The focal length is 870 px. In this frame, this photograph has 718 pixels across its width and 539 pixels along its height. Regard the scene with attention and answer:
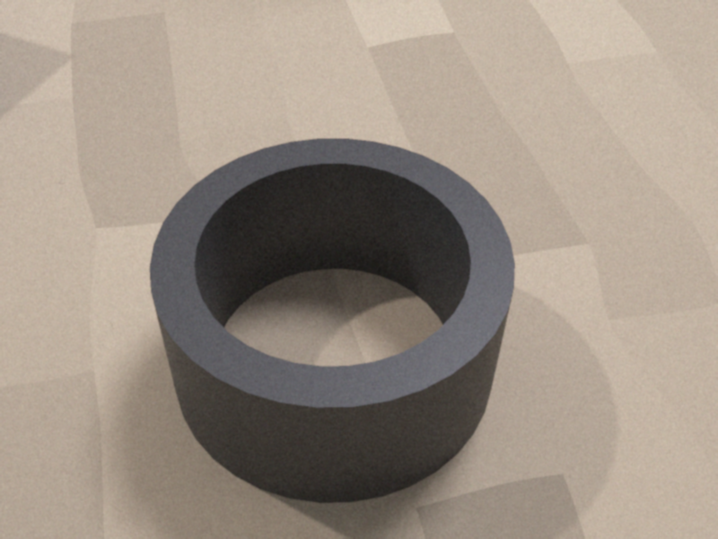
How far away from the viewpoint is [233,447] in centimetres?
23.5

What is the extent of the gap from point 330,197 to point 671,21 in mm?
226

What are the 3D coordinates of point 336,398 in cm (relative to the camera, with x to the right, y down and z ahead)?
(-0.5, 3.1, 20.9)

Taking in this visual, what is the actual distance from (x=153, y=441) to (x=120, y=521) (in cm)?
2.6

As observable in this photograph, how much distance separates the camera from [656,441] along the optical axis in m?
0.258

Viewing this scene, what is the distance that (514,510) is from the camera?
0.242 m

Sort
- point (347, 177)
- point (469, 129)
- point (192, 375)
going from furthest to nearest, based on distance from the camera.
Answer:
point (469, 129) → point (347, 177) → point (192, 375)

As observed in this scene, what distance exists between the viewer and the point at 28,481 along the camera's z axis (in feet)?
0.806

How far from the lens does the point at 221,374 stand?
8.39 inches

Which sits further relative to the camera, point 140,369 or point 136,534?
point 140,369

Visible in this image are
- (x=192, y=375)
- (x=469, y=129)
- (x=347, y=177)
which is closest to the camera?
(x=192, y=375)

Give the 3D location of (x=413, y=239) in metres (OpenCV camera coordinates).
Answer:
(0.017, -0.010, 0.278)

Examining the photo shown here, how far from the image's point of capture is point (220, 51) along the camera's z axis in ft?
1.274

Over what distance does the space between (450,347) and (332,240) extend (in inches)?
3.28

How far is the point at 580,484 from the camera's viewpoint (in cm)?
24.8

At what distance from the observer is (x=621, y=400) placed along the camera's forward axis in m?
0.267

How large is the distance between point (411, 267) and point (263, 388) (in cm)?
9.1

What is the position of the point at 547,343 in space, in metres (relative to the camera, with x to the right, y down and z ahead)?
(0.061, 0.024, 0.281)

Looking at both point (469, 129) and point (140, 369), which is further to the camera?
point (469, 129)

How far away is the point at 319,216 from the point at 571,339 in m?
0.091

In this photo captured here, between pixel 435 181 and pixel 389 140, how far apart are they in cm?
9.2

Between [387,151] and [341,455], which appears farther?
[387,151]

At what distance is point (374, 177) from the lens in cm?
26.8
